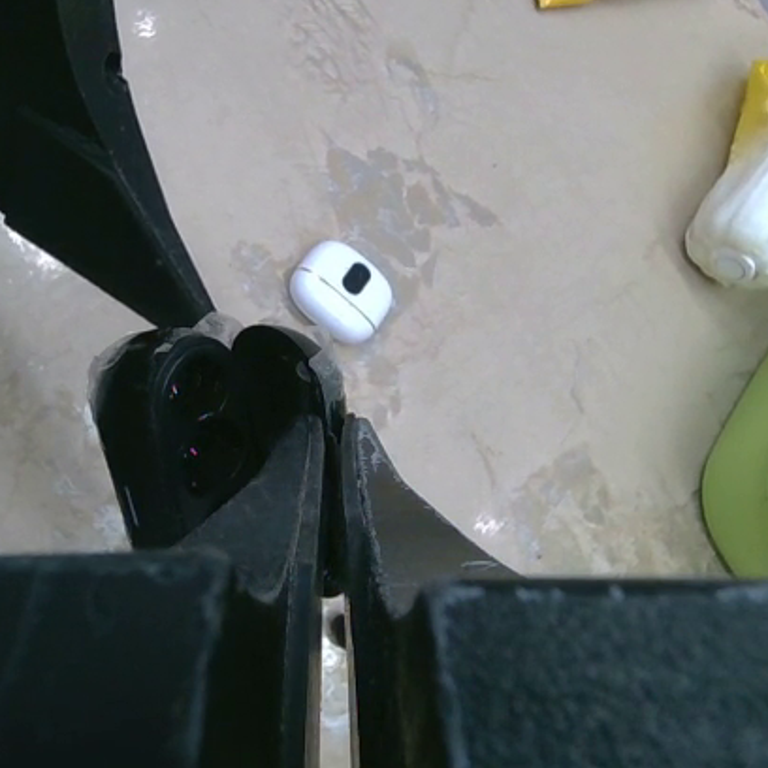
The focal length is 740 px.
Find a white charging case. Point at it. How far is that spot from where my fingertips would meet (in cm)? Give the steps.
Where the fingertips would meet: pixel (333, 432), depth ≈ 14.9 cm
White charging case: pixel (339, 292), depth ≈ 38.5 cm
Forward = object depth − fingertip depth = 38.5 − 14.9 = 23.6 cm
Right of the fingertips ≈ 0.1 cm
Down from the fingertips ≈ -4.4 cm
Straight-line distance = √(forward² + right² + down²) = √(23.6² + 0.1² + (-4.4)²) = 24.0 cm
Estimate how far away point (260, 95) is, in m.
0.414
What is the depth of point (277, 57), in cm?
42.3
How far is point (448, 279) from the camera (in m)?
0.441
